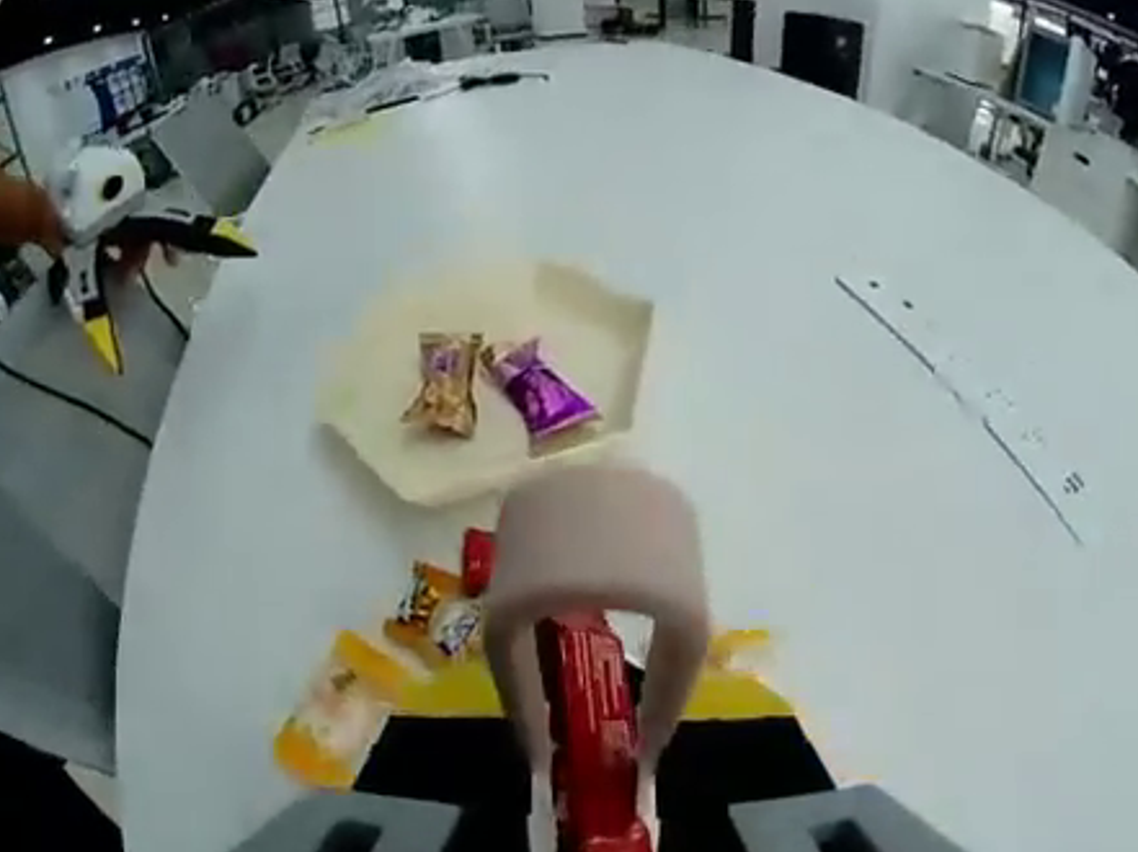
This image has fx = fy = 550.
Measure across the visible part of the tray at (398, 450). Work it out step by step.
Physical span ≈ 21.1 cm
Opposite edges: (332, 427), (652, 317)
Apparent span = √((652 − 332)² + (427 − 317)²) = 338 px
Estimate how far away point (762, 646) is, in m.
0.222
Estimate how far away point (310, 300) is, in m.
0.445
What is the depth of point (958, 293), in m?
0.416
